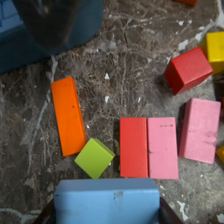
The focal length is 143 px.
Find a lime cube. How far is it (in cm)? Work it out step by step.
Pixel: (94, 161)
Opposite edges: (82, 149), (106, 167)
Size in pixels = sqrt((106 - 82)^2 + (167 - 149)^2) = 30 px
True size: about 3.0 cm
Depth = focal length * true size / size in pixels = 143 * 3.0 / 30 = 14.3 cm
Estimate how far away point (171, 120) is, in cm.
15.2
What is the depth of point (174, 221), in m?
0.07
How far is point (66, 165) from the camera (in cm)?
17.9
